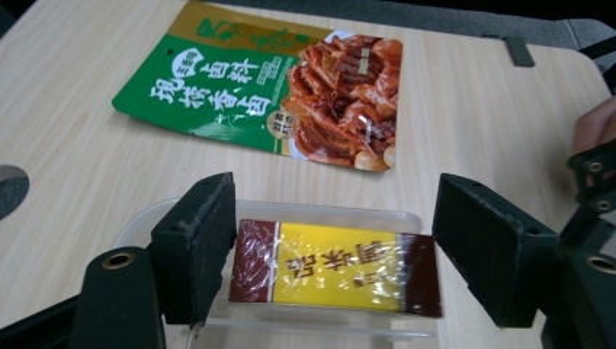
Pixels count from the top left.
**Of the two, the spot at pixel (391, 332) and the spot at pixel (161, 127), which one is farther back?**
Out of the spot at pixel (391, 332) and the spot at pixel (161, 127), the one further from the camera is the spot at pixel (161, 127).

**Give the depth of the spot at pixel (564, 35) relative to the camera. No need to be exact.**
The estimated depth of the spot at pixel (564, 35) from the camera is 143 centimetres.

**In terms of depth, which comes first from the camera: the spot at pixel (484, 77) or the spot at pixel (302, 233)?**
From the camera's viewpoint, the closer of the spot at pixel (484, 77) and the spot at pixel (302, 233) is the spot at pixel (302, 233).

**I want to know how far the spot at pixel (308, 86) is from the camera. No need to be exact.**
The spot at pixel (308, 86) has a depth from the camera of 28 centimetres.

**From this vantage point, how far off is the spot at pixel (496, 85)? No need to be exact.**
The spot at pixel (496, 85) is at a depth of 31 centimetres.

